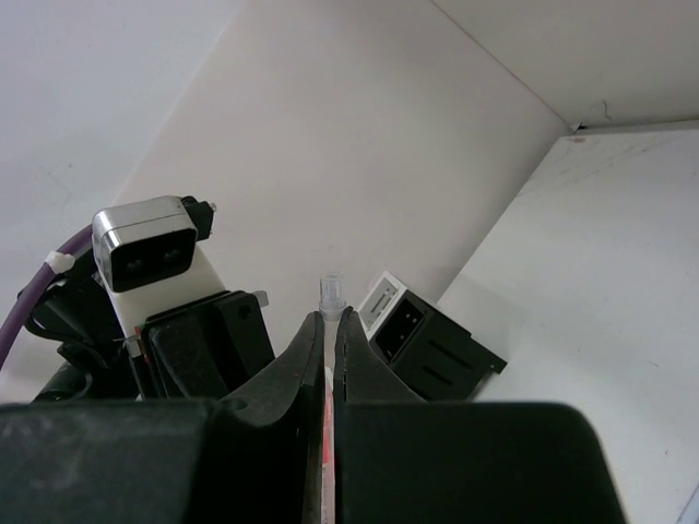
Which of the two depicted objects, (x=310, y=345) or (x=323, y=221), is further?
(x=323, y=221)

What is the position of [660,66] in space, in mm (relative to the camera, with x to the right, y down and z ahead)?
(372, -240, 513)

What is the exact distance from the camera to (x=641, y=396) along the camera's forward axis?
0.389 metres

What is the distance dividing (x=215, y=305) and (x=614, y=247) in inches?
19.01

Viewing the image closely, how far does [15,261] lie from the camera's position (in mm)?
713

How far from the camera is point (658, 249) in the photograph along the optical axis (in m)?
0.462

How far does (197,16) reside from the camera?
672 millimetres

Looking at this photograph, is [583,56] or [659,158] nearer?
[659,158]

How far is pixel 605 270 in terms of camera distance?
19.91 inches

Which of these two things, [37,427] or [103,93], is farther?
[103,93]

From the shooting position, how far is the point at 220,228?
73.6 centimetres

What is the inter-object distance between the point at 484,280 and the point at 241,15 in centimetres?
56.9

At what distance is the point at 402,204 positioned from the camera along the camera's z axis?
77.4 centimetres

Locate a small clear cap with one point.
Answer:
(331, 290)

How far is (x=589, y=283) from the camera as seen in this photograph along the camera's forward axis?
0.516 m

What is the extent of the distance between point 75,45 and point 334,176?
0.446 meters

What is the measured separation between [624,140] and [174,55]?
69.1cm

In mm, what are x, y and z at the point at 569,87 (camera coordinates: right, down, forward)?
(345, -280, 676)

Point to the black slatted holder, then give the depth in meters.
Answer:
(431,347), 0.524 meters
